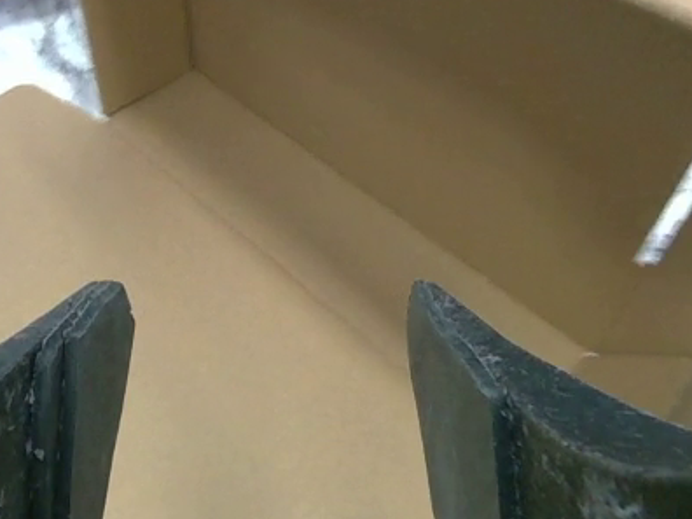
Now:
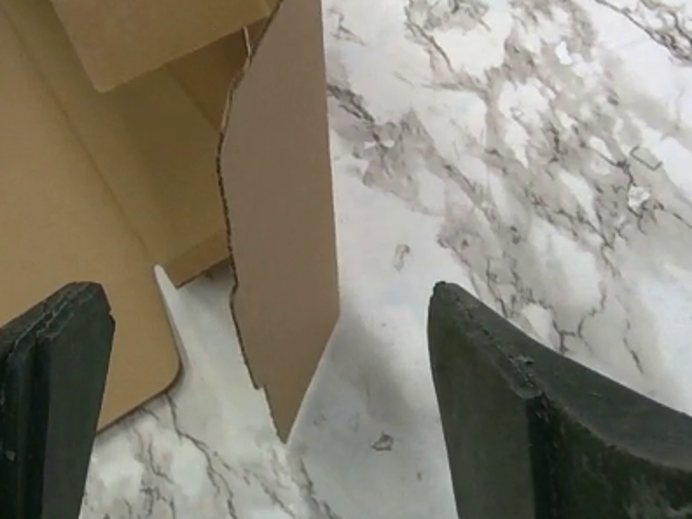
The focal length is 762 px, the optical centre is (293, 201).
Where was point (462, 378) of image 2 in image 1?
on the gripper
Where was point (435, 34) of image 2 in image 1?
hidden
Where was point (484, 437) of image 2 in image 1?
on the gripper
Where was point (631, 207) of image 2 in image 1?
out of view
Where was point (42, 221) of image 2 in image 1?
[350, 399]
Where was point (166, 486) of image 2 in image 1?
out of view
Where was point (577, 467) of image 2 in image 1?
on the gripper
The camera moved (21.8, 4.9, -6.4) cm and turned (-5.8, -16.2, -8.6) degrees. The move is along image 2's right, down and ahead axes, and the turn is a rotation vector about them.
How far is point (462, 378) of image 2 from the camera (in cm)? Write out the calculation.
In image 1: it moves with the camera, so can't triangulate
Estimated depth ~ 11.7 cm
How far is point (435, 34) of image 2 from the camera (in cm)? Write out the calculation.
In image 1: hidden, so can't triangulate
Estimated depth ~ 39.0 cm
